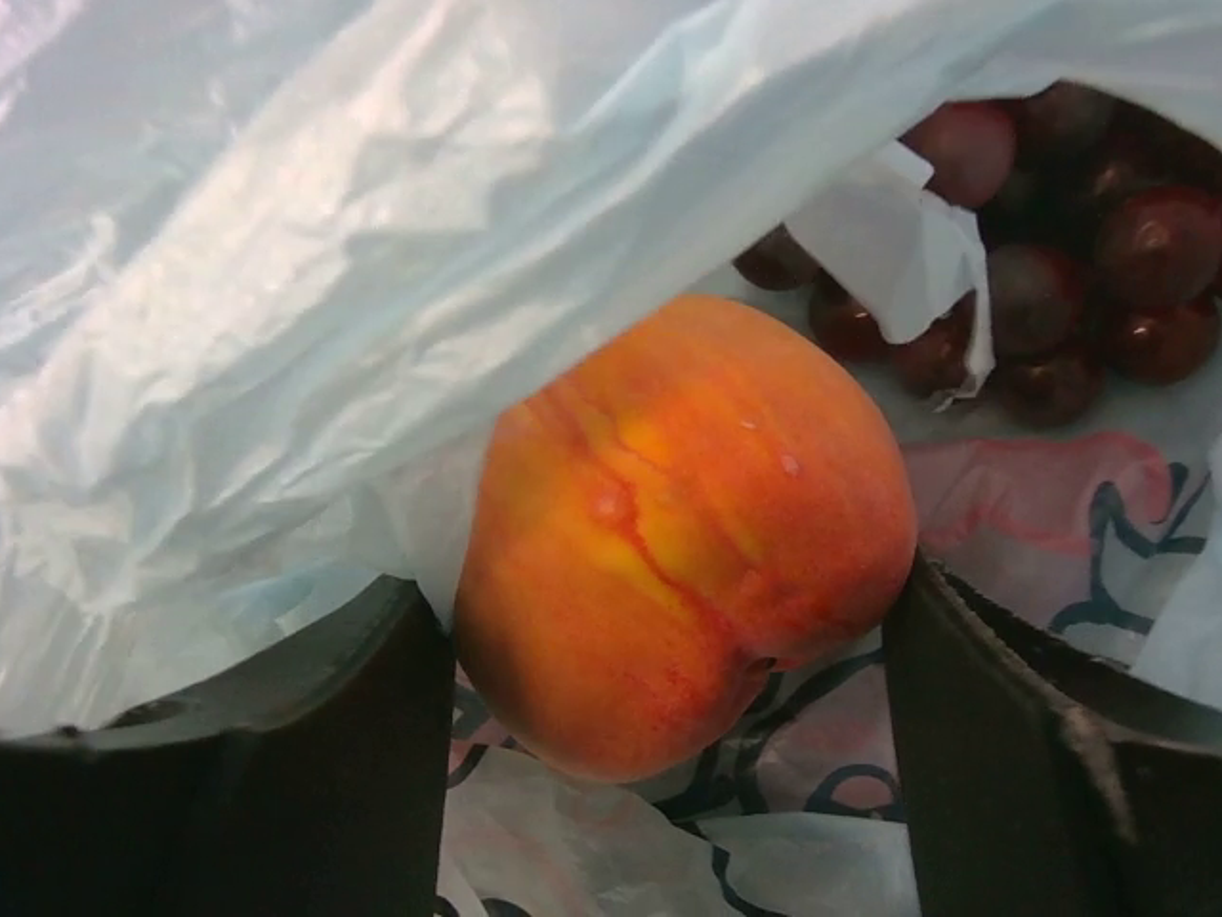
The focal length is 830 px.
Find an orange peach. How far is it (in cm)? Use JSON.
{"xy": [695, 539], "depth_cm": 10.7}
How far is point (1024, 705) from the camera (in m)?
0.077
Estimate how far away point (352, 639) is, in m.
0.096
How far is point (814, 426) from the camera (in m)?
0.113
